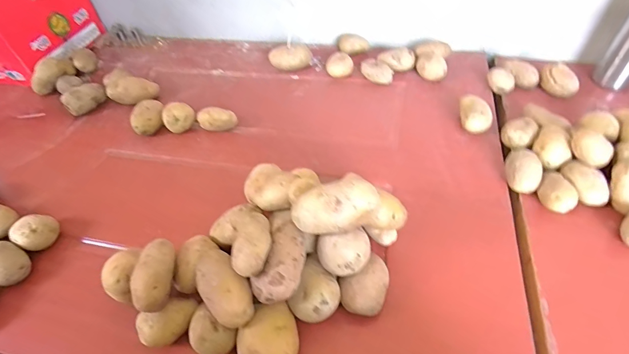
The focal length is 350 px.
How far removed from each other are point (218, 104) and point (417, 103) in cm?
40.0

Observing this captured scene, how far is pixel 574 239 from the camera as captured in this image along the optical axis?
1.624ft

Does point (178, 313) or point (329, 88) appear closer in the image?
point (178, 313)

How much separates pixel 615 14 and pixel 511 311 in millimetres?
631

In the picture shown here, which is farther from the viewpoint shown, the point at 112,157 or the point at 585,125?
the point at 112,157

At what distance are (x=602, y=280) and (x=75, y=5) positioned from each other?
47.53 inches

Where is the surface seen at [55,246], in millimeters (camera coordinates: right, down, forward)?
(-386, 104, 525)

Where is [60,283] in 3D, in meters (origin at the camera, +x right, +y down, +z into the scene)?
(-0.346, 0.146, 0.481)

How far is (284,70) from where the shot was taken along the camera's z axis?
78.9cm

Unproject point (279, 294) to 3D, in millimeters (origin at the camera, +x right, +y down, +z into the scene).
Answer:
(-36, 121, 365)

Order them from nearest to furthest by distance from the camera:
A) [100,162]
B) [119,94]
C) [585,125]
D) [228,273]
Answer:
[228,273] → [585,125] → [100,162] → [119,94]

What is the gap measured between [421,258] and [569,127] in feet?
1.12

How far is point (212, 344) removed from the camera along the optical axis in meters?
0.38

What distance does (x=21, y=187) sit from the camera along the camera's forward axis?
0.60 meters

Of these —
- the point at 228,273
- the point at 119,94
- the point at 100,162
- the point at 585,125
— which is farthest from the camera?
the point at 119,94

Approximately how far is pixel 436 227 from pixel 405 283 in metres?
0.10

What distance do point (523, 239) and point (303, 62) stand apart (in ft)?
1.81

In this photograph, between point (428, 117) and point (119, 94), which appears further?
point (119, 94)

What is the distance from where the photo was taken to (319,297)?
0.38 m

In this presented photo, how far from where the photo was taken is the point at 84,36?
0.91 m

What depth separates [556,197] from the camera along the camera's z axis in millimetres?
490

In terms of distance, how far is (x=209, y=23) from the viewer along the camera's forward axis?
3.077ft

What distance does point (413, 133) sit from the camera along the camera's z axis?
2.091 ft
